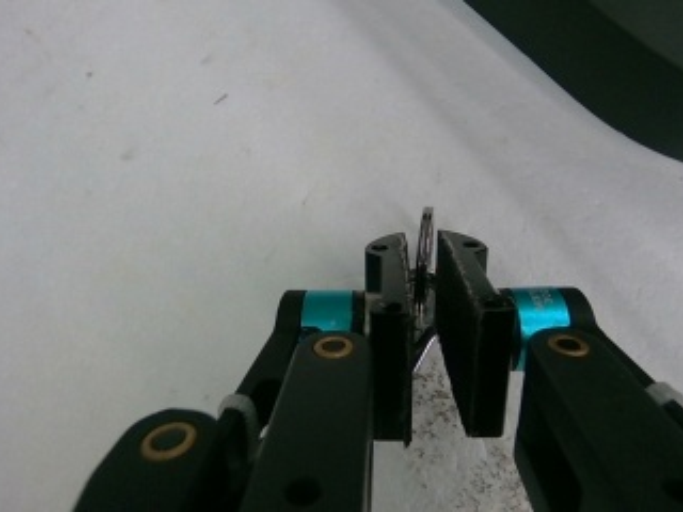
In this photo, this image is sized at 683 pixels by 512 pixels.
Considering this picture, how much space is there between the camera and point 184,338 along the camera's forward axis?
13.1 centimetres

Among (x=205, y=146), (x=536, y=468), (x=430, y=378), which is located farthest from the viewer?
(x=205, y=146)

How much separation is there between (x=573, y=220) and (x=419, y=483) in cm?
8.1

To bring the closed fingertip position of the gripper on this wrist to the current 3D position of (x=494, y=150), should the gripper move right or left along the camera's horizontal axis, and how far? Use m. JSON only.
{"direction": "right", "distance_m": 0.028}

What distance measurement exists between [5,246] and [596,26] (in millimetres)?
173

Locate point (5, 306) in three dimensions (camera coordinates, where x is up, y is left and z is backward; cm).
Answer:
(-1.4, 9.6, -13.9)

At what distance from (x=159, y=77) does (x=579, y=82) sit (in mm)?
127

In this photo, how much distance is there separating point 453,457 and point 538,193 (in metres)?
0.07

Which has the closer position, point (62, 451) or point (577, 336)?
point (577, 336)

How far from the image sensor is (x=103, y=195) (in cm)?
14.3

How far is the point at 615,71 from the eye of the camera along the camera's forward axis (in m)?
0.11

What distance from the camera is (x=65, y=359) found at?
134mm

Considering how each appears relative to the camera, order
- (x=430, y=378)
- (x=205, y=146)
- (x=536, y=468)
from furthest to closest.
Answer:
(x=205, y=146), (x=430, y=378), (x=536, y=468)

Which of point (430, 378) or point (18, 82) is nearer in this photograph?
point (430, 378)

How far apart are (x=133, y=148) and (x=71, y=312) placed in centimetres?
5.1

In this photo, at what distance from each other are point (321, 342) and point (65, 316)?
100 mm

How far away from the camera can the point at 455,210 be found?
12.9cm

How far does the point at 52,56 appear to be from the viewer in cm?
15.5

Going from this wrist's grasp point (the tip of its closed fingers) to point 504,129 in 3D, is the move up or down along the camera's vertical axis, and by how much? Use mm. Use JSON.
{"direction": "up", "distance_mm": 46}

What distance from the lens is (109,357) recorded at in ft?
0.43

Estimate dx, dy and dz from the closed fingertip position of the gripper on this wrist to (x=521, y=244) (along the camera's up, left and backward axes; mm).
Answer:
(12, -33, -14)

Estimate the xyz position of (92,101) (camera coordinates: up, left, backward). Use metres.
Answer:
(0.049, 0.078, -0.150)

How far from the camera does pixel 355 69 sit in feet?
0.47

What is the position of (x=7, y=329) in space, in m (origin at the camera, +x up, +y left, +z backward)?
(-0.021, 0.095, -0.138)

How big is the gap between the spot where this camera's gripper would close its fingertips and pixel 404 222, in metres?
0.03

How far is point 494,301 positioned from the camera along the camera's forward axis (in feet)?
0.24
